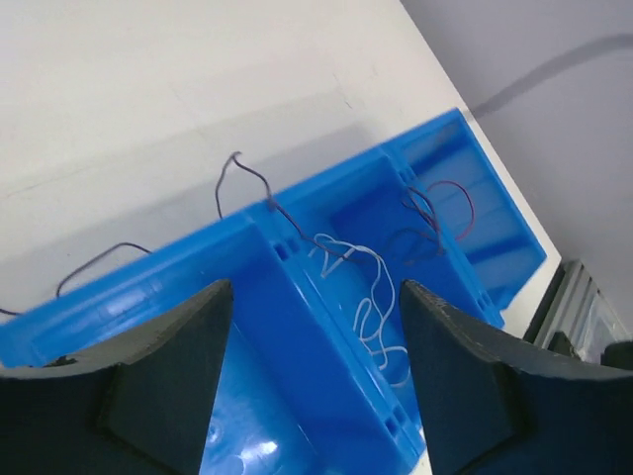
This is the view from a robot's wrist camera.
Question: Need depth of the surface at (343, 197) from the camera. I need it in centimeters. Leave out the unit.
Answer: 36.9

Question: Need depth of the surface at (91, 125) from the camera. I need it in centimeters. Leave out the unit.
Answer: 32.4

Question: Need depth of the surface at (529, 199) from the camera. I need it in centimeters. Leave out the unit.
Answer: 75.5

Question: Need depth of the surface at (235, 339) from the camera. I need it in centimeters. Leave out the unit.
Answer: 32.6

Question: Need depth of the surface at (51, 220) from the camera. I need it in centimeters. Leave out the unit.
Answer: 28.5

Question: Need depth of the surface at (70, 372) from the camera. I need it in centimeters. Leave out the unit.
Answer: 6.2

